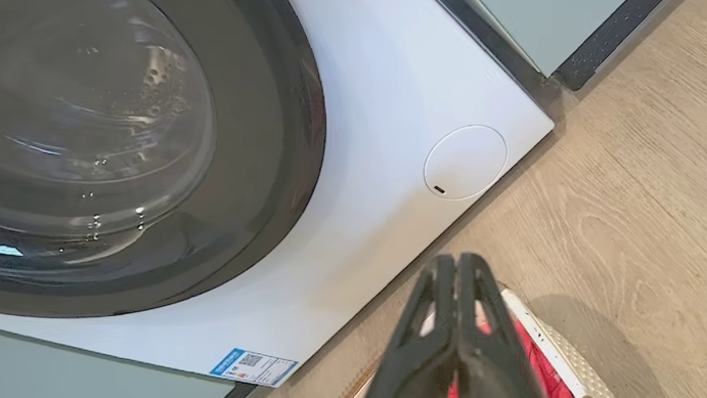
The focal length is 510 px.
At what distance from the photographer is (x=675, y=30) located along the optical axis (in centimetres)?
55.0

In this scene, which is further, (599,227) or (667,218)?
(599,227)

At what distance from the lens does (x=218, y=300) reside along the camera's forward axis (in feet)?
2.24

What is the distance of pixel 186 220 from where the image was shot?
0.57m

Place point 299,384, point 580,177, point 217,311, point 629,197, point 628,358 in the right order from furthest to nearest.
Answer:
point 299,384 → point 217,311 → point 580,177 → point 629,197 → point 628,358

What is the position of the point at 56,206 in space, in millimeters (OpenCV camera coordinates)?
(-303, 7, 577)

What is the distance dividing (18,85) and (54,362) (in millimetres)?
393

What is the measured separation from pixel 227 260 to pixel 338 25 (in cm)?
28.6

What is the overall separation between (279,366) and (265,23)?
553 mm

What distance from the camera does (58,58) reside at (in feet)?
1.56

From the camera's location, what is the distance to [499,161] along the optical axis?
62.2 centimetres

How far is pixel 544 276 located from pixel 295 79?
352 mm

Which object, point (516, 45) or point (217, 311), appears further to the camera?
point (217, 311)

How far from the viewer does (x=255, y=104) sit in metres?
0.48

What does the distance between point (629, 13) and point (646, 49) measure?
0.07 m

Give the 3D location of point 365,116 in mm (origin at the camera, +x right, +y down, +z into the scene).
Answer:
(13, -89, 542)

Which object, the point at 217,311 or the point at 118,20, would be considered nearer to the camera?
the point at 118,20

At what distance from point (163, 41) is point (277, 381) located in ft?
1.84

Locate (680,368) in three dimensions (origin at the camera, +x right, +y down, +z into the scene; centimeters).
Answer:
(28.9, 15.4, 40.6)

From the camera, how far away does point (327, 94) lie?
518mm

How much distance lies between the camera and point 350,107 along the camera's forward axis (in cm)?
53.1

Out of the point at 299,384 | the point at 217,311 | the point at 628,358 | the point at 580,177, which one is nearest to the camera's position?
the point at 628,358

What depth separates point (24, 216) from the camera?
0.57 meters
